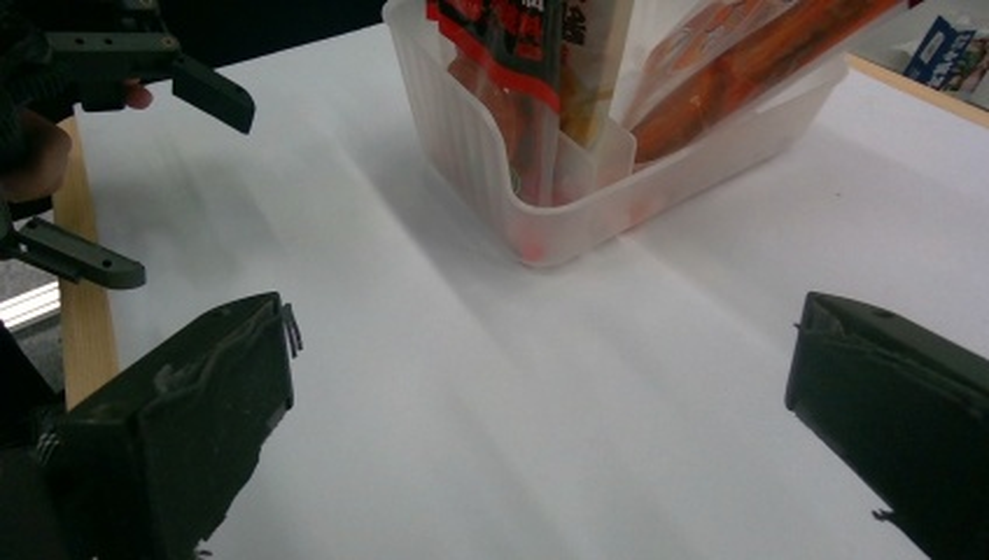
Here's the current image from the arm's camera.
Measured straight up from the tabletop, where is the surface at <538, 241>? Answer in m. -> Approx. 0.028 m
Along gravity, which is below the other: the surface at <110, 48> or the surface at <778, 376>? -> The surface at <778, 376>
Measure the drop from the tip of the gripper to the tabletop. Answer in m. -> Approx. 0.110 m
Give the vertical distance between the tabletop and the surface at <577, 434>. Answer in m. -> Approx. 0.000 m
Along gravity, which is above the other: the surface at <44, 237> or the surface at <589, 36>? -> The surface at <589, 36>
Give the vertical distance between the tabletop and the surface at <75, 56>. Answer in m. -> Approx. 0.100 m
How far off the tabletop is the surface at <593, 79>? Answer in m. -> Approx. 0.087 m
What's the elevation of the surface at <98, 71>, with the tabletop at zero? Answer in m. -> Approx. 0.092 m
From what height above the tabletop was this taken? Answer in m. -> Approx. 0.202 m
